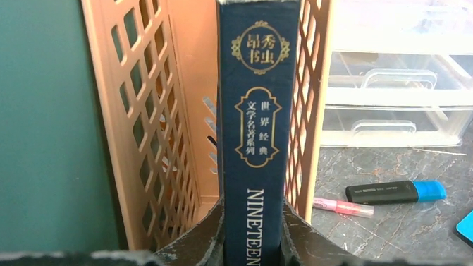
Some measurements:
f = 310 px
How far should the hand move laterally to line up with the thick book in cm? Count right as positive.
+0.2
